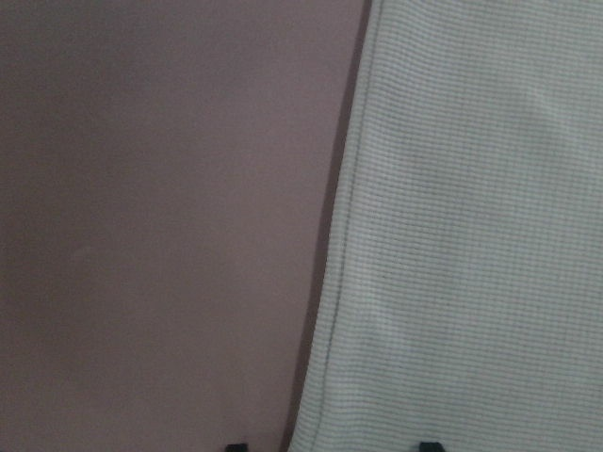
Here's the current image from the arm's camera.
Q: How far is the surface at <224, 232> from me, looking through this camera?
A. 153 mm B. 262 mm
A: A
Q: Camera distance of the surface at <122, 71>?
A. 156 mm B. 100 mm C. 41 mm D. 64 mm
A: A
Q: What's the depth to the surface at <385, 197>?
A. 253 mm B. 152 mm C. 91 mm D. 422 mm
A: B
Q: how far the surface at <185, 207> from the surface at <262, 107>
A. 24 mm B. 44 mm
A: B
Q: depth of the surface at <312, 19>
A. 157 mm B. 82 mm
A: A
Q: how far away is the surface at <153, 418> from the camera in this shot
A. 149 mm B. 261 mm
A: A
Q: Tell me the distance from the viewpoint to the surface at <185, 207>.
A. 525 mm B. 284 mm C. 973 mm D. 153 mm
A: D
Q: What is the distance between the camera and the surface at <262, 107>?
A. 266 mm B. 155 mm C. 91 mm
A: B
